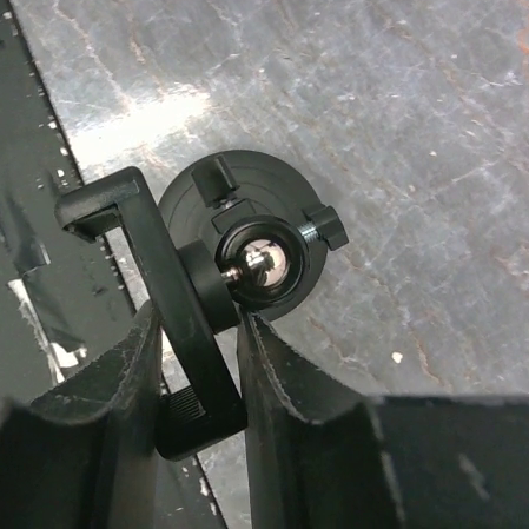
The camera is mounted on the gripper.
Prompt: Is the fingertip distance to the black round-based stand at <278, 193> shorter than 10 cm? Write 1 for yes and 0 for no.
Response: 0

